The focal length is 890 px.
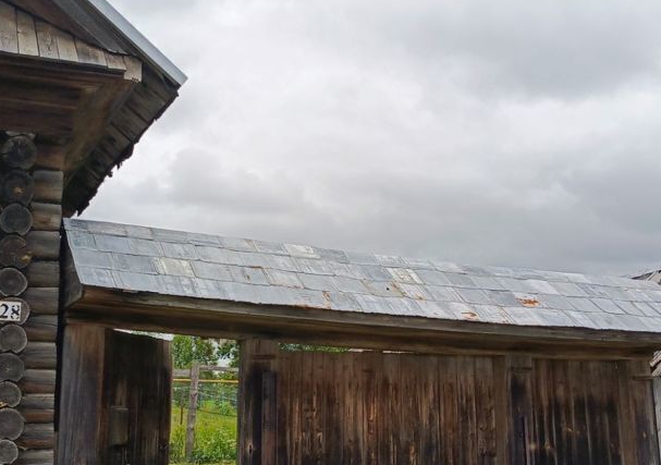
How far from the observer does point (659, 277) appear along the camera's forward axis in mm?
17391

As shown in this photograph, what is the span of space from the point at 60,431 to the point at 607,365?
671 cm

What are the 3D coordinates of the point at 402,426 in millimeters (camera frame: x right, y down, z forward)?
(789, 2152, 9826)

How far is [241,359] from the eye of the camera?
8.99 metres

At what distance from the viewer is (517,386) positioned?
1051cm

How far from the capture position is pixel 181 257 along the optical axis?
897 centimetres

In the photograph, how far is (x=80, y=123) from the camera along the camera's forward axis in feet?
26.8

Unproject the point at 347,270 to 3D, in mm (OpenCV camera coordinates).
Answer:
(188, 435, 10044)

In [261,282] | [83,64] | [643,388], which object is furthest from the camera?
[643,388]

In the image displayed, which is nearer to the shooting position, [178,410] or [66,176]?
[66,176]

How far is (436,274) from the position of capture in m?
10.7

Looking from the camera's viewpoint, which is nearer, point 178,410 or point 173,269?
point 173,269

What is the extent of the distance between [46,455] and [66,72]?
10.7ft

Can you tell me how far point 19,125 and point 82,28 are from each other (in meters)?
1.01

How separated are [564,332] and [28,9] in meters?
6.54

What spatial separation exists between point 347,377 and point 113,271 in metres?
3.01

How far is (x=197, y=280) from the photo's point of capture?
27.7 ft

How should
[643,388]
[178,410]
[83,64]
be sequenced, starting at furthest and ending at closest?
[178,410], [643,388], [83,64]

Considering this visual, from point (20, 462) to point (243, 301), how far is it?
2.42 meters

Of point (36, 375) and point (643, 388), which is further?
point (643, 388)

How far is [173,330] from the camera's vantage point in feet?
28.6

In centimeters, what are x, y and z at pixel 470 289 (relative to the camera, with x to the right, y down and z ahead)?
(164, 67, 1049)

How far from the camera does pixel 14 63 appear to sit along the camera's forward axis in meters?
7.23
